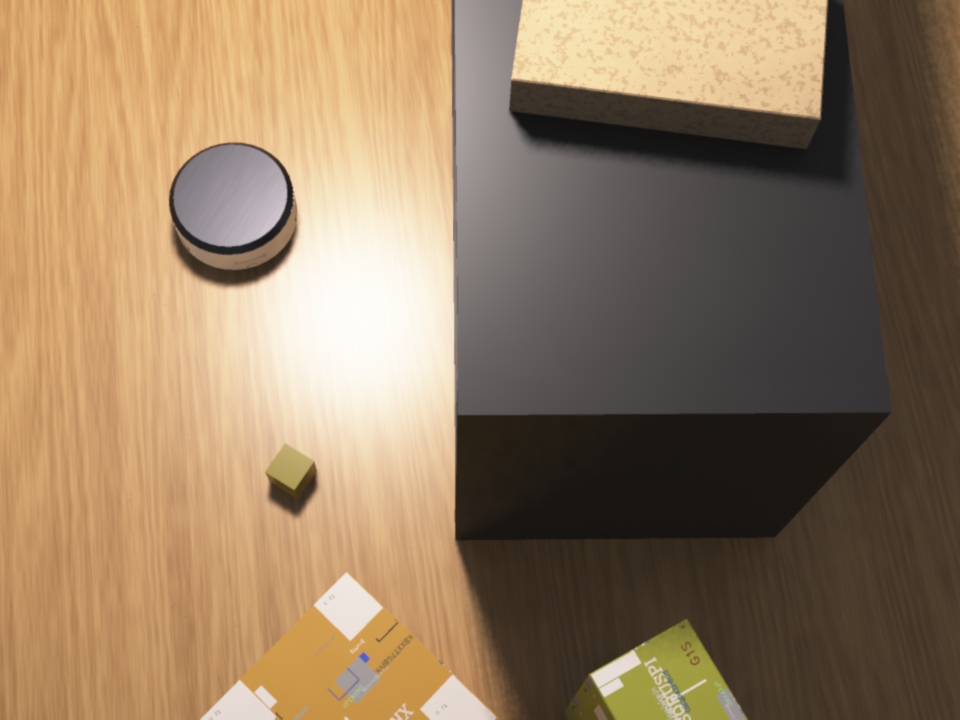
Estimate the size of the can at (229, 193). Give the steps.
Actual span ≈ 8.9 cm
Edge pixels: (217, 144), (248, 268)
Span in the image = √((248 - 217)² + (268 - 144)²) = 128 px
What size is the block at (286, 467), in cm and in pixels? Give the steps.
Actual span ≈ 2.7 cm
Edge pixels: (273, 459), (308, 482)
Span in the image = √((308 - 273)² + (482 - 459)²) = 42 px
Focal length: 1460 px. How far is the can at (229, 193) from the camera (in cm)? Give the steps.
Depth = focal length · actual span / span in the image = 1460 · 8.9 / 128 = 101.5 cm
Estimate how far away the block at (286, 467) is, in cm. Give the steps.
Depth = focal length · actual span / span in the image = 1460 · 2.7 / 42 = 93.9 cm
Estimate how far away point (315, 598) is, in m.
0.934
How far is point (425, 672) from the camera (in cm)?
89.2
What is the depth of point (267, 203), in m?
0.990
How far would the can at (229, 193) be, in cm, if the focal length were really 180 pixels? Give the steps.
Depth = focal length · actual span / span in the image = 180 · 8.9 / 128 = 12.5 cm
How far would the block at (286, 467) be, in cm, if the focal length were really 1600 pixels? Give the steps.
Depth = focal length · actual span / span in the image = 1600 · 2.7 / 42 = 102.9 cm
